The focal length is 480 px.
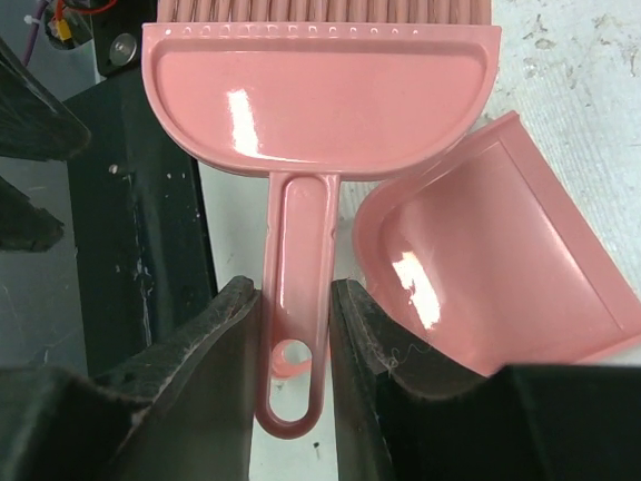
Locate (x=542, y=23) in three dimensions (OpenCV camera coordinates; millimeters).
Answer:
(137, -134, 299)

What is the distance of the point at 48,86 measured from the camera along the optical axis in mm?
459

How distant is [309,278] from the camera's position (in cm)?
14.8

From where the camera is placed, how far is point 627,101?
0.913 ft

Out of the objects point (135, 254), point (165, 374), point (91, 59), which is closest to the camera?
point (165, 374)

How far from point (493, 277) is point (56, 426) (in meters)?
0.290

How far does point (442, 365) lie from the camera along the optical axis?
8.1cm

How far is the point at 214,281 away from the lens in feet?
1.207

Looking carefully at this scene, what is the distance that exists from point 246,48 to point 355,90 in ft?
0.116

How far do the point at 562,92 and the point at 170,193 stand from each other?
0.290 meters

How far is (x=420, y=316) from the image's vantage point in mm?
308

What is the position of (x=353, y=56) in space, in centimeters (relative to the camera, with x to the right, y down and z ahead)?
(1.0, -5.5, 14.3)

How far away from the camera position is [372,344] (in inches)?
3.57

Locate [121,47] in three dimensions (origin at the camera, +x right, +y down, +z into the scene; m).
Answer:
(-0.178, -0.173, 0.420)

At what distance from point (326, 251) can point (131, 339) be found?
0.972ft

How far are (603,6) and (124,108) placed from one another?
0.366 metres

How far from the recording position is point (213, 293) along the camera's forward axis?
1.204 ft

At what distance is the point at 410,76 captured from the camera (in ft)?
0.469

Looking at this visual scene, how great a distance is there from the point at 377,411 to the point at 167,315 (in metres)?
0.341

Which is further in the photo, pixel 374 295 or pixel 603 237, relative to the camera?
pixel 374 295

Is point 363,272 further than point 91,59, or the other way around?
point 91,59

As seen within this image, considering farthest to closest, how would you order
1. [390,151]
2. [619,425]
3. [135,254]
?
1. [135,254]
2. [390,151]
3. [619,425]

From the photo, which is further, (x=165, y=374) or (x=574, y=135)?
(x=574, y=135)
